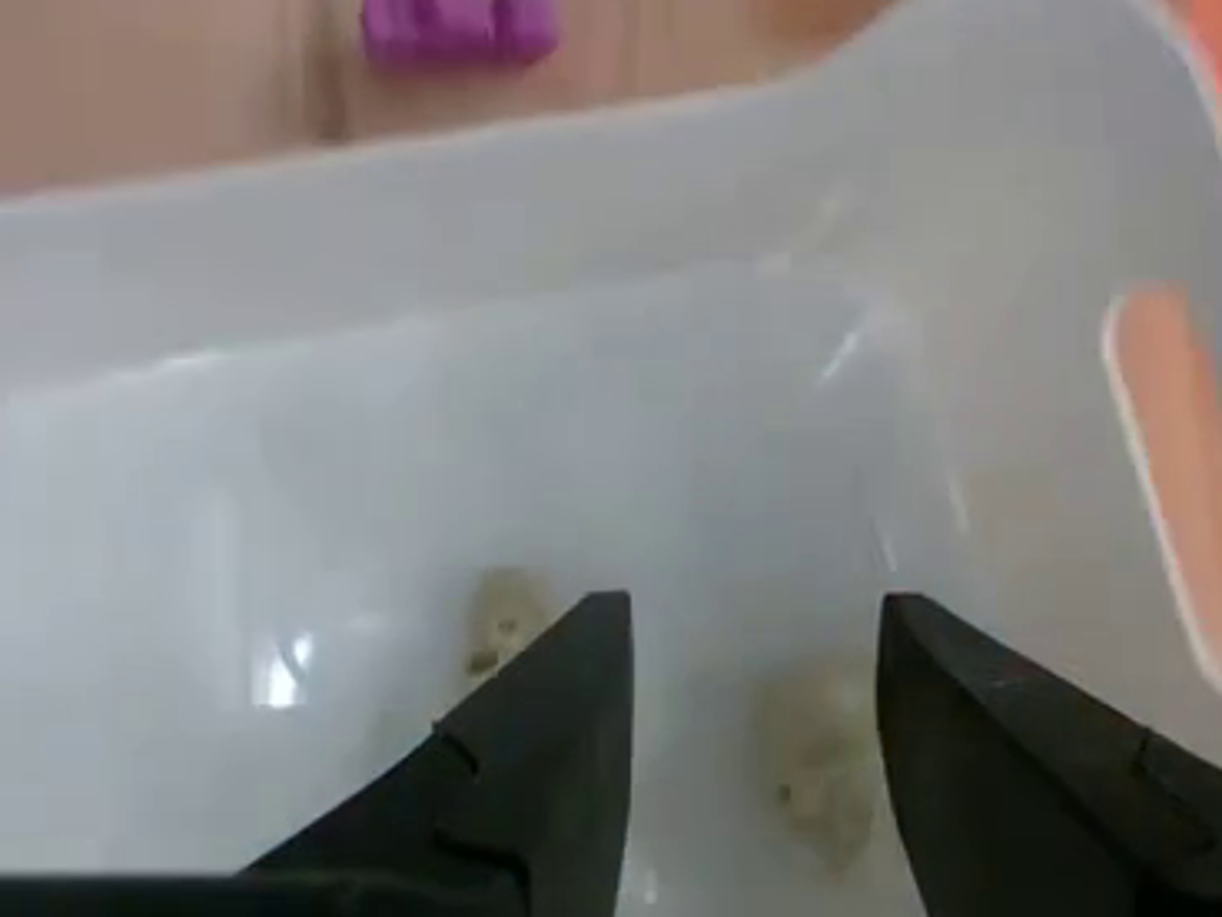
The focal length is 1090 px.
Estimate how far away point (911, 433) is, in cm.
19.7
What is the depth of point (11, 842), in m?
0.162
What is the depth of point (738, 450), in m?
0.191
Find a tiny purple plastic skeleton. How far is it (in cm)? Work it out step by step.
Pixel: (453, 24)
Endpoints: (363, 23), (556, 23)
Apparent span = 556 - 363 = 193 px
True span ≈ 3.3 cm
Depth = focal length * true span / apparent span = 1090 * 3.3 / 193 = 18.6 cm
